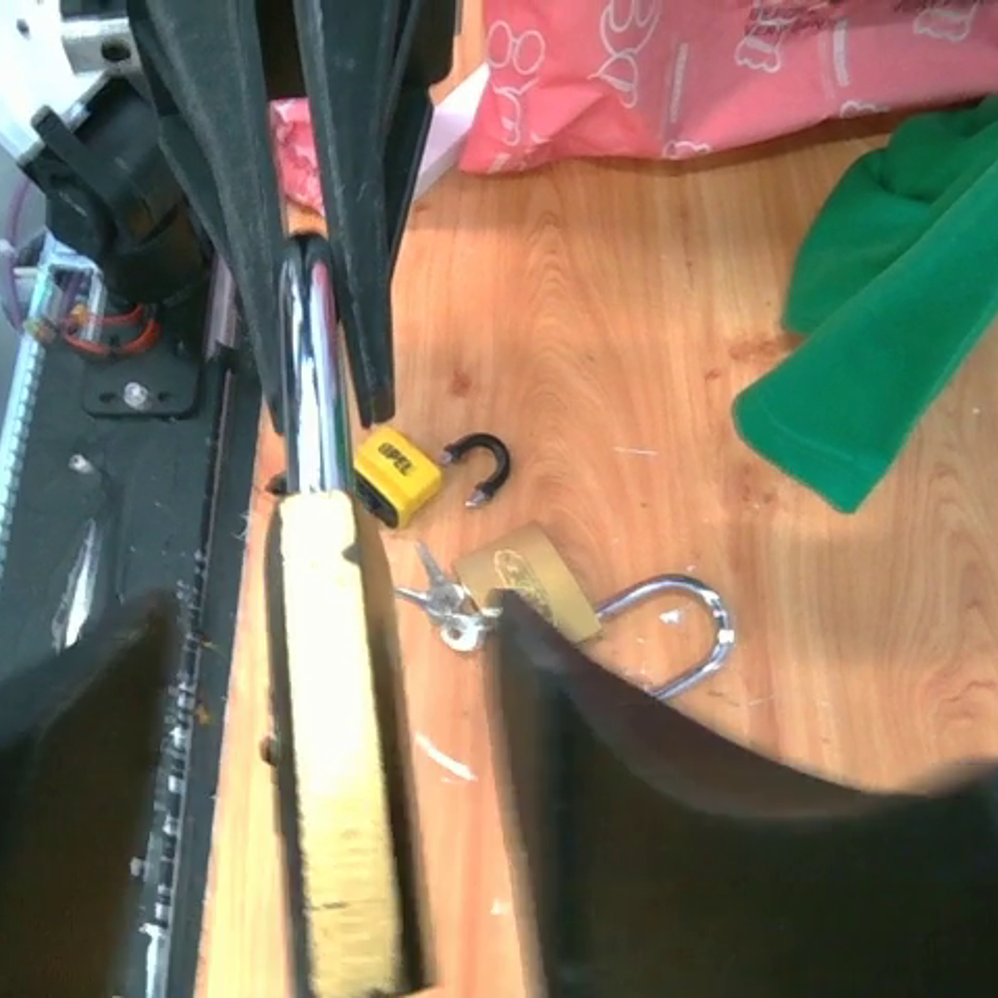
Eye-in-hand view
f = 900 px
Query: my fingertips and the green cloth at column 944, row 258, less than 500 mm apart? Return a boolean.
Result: true
